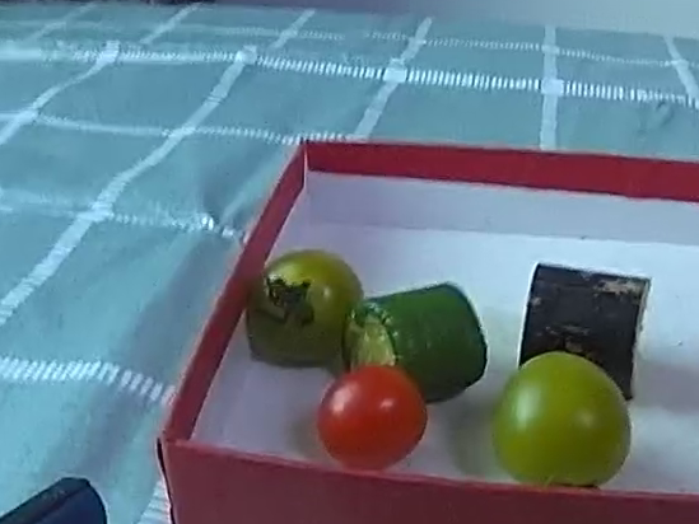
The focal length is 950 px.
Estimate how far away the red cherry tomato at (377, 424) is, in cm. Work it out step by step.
Real span ~ 2.6 cm
Endpoints: (335, 382), (408, 455)
Span in the image = sqrt((408 - 335)**2 + (455 - 382)**2) = 103 px
Depth = focal length * real span / span in the image = 950 * 2.6 / 103 = 24.0 cm
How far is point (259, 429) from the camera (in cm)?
25.7
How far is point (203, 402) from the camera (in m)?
0.237
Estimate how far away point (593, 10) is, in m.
1.208
